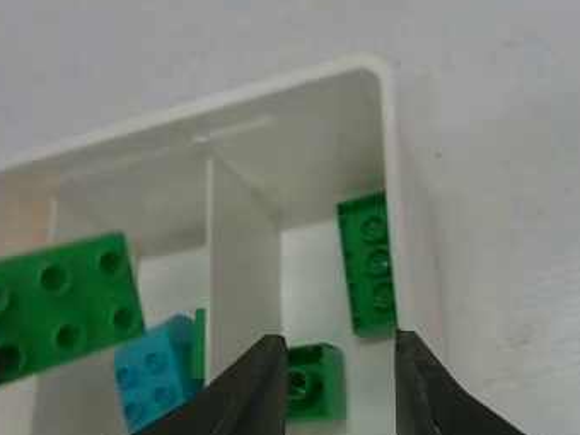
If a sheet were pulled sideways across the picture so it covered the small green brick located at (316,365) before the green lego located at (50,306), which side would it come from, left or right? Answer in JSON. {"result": "right"}
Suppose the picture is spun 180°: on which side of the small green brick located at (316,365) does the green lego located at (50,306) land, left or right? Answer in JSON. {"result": "right"}
